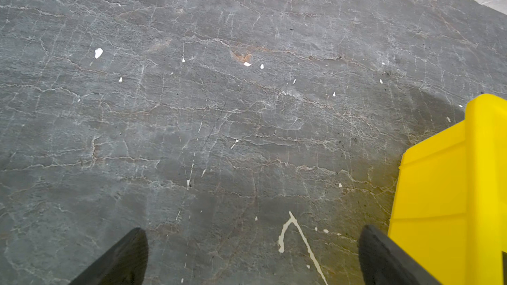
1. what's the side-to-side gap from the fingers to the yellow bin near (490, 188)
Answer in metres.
right 0.116 metres
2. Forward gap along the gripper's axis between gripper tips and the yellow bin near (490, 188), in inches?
0.9 inches
